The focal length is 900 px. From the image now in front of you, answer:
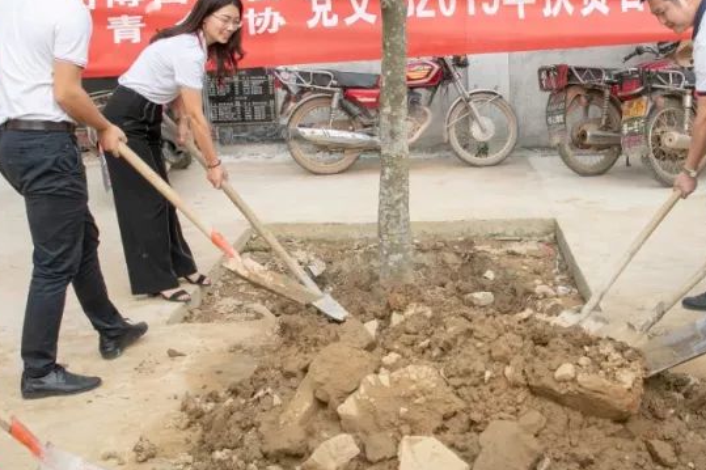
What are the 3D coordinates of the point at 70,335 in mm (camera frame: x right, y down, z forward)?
(-1330, 475, 4422)

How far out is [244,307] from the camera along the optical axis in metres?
4.77

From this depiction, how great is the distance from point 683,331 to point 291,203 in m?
3.73

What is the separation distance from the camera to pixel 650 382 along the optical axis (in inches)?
132

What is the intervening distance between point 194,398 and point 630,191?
13.2ft

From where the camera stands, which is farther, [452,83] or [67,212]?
[452,83]

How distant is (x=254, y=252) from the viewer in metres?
5.73

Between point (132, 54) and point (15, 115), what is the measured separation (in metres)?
4.03

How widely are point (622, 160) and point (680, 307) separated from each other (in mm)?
3521

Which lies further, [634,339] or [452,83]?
[452,83]

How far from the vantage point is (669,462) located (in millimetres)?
2790

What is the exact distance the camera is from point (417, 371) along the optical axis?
297 centimetres

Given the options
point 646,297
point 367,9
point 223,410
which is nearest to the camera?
point 223,410

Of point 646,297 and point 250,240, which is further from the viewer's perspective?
point 250,240

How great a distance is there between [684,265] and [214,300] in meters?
2.57

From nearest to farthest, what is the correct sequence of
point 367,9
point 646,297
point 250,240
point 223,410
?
point 223,410
point 646,297
point 250,240
point 367,9

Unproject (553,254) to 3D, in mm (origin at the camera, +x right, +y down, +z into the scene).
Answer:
(1229, 120, 5425)

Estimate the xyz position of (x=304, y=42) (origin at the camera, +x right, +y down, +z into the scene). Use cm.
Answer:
(-39, -159, 746)

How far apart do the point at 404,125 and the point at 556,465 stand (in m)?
2.16

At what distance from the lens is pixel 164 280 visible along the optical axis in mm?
4789

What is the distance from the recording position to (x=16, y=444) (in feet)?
11.1

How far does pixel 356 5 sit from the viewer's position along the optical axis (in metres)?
7.39

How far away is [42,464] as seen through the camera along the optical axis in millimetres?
2782
